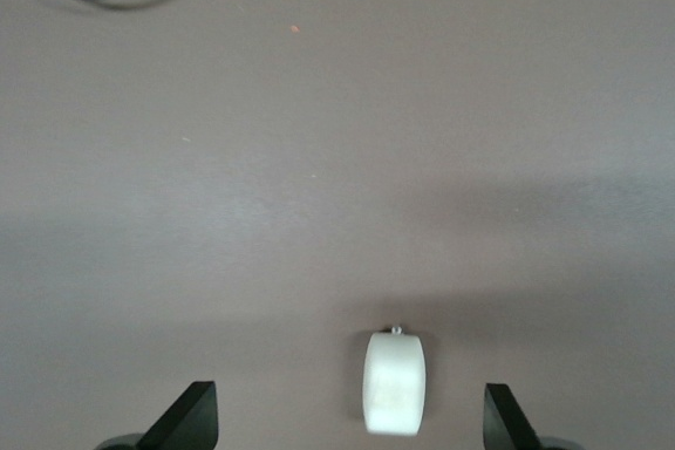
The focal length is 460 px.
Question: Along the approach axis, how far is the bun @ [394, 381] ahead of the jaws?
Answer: 106 mm.

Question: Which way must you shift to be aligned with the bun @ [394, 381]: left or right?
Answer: Right.

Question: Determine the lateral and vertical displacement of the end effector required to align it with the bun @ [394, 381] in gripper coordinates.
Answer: 20 mm to the right; 33 mm down.

